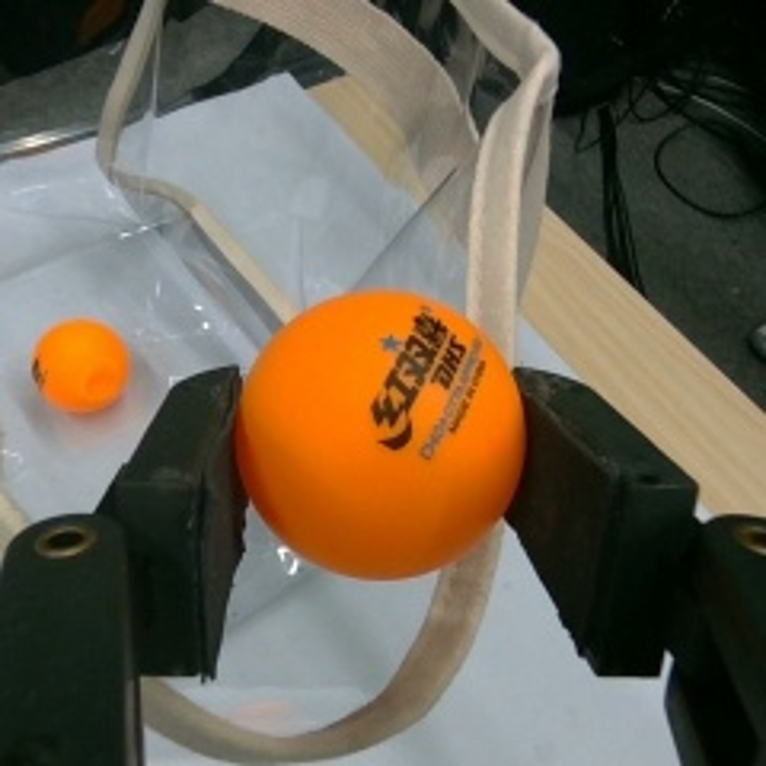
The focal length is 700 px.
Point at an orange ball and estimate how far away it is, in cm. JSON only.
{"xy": [381, 416], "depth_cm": 8.0}
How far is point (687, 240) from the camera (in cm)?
133.5
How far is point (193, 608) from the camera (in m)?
0.073
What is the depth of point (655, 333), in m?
0.410
